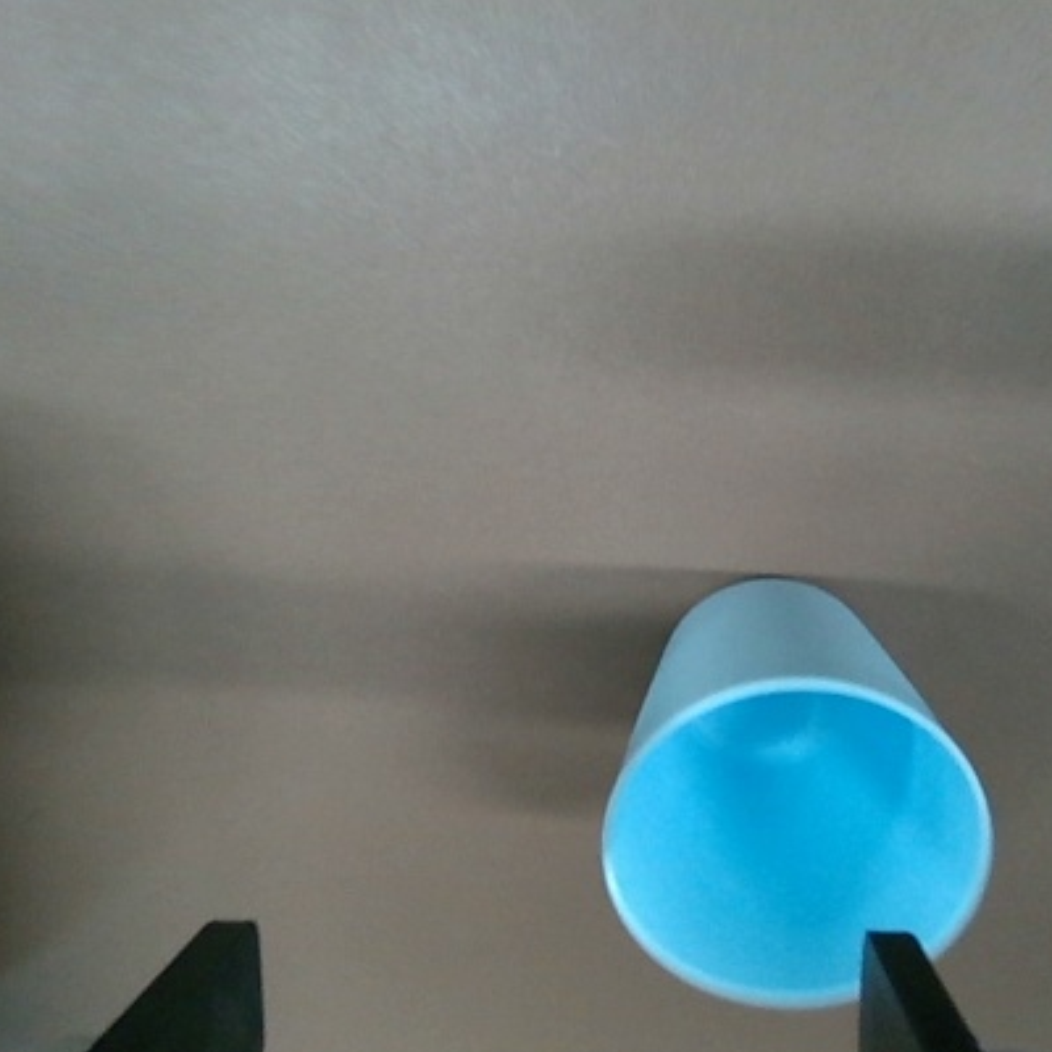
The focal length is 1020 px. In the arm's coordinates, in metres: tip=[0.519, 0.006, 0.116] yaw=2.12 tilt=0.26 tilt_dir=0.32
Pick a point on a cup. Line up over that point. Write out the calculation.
Cup: pixel (795, 811)
Spot straight below the gripper: (615, 667)
Gap right in the image ≈ 0.048 m
Gap up in the image ≈ -0.027 m
Image right, in the arm's axes = (cos(yaw), sin(yaw)) = (cos(2.12), sin(2.12)) = (-0.522, 0.853)
Image up, in the arm's axes = (-sin(yaw), cos(yaw)) = (-0.853, -0.522)
Move = gap right × image right + gap up × image up = 0.048 × (-0.522, 0.853) + (-0.027) × (-0.853, -0.522) = (-0.002, 0.055) m
Target = tip + move = (0.519, 0.006) + (-0.002, 0.055) = (0.517, 0.061) m
Length of the move = √((-0.002)² + 0.055²) = 0.055 m
Lined up before the move (within 0.02 m)? 0.055 ≥ 0.02, so no
